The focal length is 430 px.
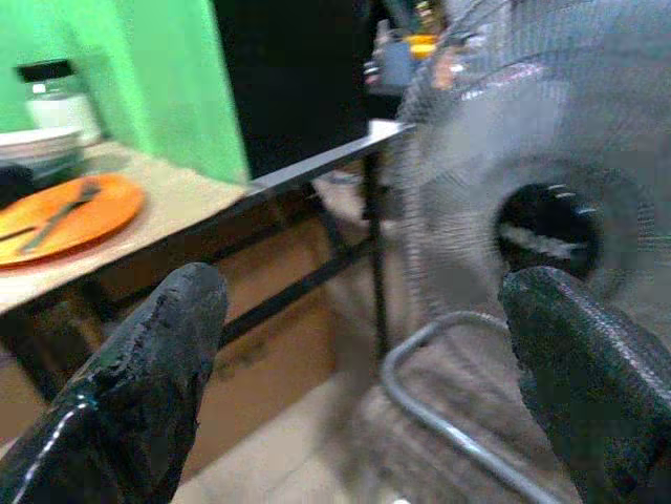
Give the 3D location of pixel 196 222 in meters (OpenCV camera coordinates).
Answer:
(-0.149, -0.028, 0.454)

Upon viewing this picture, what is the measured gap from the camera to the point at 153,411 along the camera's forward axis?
0.217 ft

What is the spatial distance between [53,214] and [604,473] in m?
0.567

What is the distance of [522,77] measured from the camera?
297 mm

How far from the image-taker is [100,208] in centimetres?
49.8

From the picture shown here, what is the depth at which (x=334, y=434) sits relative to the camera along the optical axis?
0.857 m

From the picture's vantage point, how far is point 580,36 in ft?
0.874

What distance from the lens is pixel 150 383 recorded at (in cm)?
6.6

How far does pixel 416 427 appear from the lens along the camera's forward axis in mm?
471

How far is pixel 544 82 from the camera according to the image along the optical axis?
0.937 feet

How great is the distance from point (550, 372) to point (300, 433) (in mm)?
862

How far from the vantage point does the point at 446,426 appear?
17.67 inches

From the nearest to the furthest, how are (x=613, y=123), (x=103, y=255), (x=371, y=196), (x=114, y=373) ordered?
(x=114, y=373) < (x=613, y=123) < (x=103, y=255) < (x=371, y=196)

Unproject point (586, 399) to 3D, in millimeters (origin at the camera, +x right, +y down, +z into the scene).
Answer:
(43, 26, 72)

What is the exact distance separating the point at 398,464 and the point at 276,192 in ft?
1.128

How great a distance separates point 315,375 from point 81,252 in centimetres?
62.9

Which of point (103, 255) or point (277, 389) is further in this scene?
point (277, 389)

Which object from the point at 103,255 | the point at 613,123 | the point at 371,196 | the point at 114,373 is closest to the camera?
the point at 114,373

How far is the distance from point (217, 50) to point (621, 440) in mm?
468

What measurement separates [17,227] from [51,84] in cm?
34.9

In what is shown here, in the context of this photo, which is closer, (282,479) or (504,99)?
(504,99)

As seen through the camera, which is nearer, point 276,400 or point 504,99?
point 504,99

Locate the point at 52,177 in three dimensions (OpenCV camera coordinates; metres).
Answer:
(-0.385, -0.095, 0.575)
